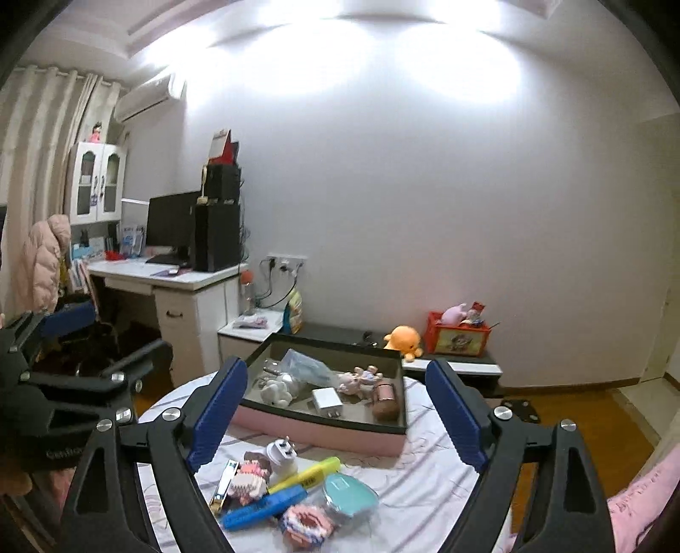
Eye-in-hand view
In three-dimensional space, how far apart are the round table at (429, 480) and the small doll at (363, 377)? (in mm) About 219 mm, straight-line.
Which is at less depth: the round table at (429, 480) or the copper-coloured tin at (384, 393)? Looks like the round table.
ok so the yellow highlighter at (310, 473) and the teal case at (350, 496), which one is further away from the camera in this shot My answer is the yellow highlighter.
